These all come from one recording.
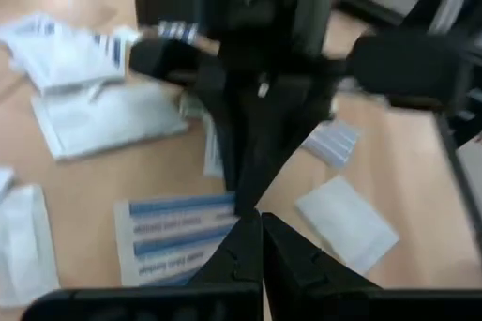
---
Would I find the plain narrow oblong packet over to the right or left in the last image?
left
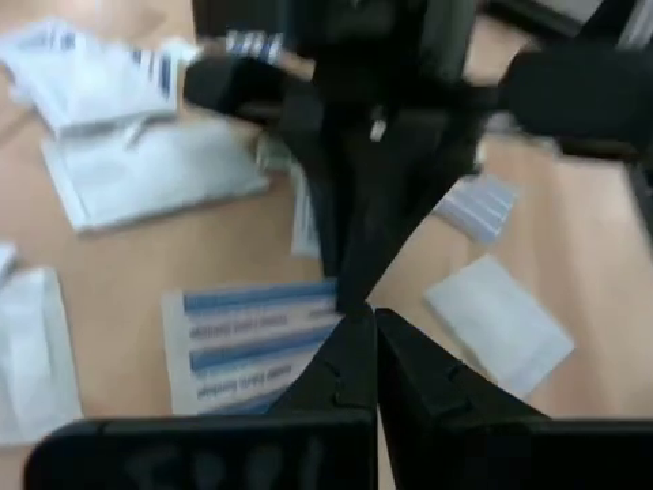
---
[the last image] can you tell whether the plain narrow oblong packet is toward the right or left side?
left
